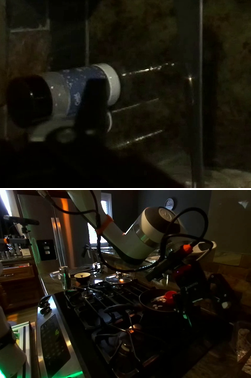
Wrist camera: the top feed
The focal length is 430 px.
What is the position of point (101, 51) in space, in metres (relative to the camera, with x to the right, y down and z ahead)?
(-0.025, -0.044, 0.446)

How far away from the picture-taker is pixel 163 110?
402mm

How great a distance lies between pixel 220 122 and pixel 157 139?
0.237 ft

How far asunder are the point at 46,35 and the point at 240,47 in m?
0.19

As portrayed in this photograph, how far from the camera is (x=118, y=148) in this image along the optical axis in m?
0.45

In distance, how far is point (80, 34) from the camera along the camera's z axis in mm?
449

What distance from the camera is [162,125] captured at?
15.99 inches

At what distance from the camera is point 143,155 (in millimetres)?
430

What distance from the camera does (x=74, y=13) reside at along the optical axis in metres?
0.44

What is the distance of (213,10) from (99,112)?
240mm

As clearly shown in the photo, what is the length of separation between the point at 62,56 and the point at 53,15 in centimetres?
4.4

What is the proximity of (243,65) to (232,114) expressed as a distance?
0.04 metres

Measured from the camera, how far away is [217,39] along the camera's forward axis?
13.73 inches

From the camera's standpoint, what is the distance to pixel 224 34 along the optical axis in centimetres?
34.3

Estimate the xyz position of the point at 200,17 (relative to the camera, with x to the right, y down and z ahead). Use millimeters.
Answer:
(44, -45, 249)

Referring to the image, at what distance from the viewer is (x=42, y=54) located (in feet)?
1.38

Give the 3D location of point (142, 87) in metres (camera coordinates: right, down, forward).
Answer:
(0.016, -0.007, 0.415)

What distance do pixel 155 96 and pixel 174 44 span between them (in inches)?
2.19
